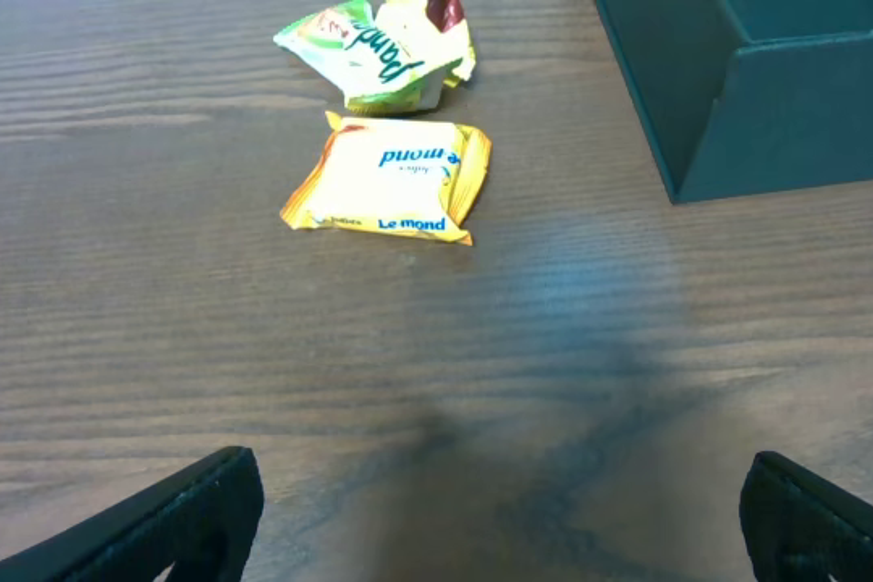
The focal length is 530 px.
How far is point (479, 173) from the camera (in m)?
0.235
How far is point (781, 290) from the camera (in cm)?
21.2
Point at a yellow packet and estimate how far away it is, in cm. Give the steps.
Position in the image: (393, 180)
Edges: (315, 170), (479, 186)
Size in pixels = sqrt((479 - 315)^2 + (186 - 170)^2) = 165 px
Real size: about 7.0 cm
Distance = focal length * real size / size in pixels = 530 * 7.0 / 165 = 22.5 cm
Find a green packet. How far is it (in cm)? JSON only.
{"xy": [387, 67], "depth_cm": 23.7}
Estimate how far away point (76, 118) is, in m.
0.279
